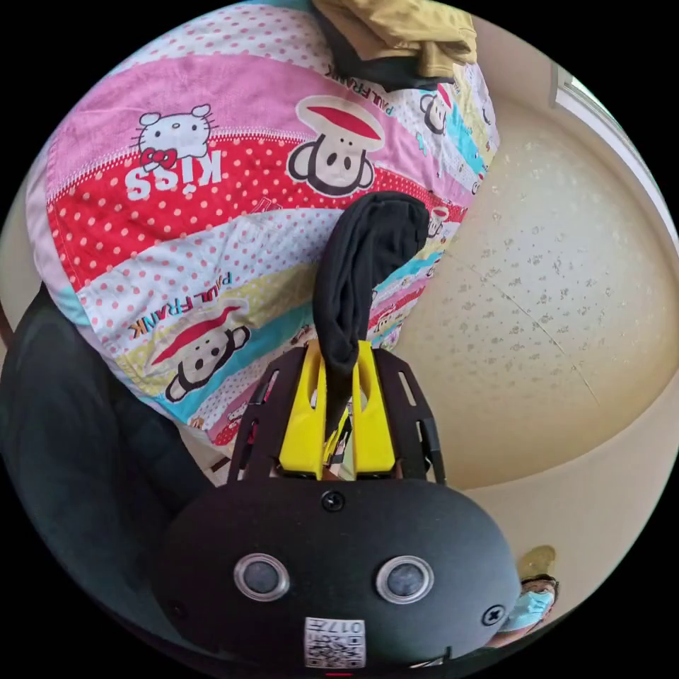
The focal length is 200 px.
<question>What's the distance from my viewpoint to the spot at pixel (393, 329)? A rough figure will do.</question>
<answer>I'd say 199 cm.</answer>
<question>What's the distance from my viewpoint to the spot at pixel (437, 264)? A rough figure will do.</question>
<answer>I'd say 157 cm.</answer>
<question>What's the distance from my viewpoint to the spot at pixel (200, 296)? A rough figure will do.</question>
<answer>I'd say 29 cm.</answer>
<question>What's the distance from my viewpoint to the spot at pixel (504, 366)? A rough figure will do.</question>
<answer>I'd say 158 cm.</answer>
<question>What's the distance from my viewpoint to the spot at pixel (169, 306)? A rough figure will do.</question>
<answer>I'd say 25 cm.</answer>
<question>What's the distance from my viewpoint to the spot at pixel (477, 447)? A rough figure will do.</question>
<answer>I'd say 228 cm.</answer>
